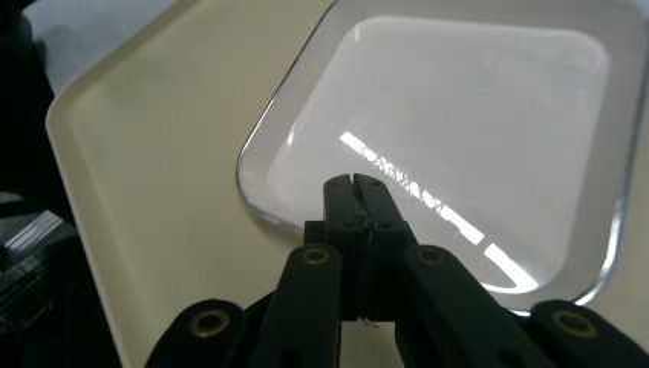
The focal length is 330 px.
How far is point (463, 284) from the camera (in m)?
0.064
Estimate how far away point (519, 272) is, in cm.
12.5
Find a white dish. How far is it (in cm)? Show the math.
Pixel: (469, 103)
Edges: (266, 107), (627, 166)
Apparent size = √((627 - 266)² + (166 - 107)²) = 366 px
True size ≈ 17.2 cm
Depth = focal length · true size / apparent size = 330 · 17.2 / 366 = 15.5 cm
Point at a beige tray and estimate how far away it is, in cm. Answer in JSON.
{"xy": [152, 120], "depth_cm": 22.7}
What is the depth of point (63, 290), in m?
0.258
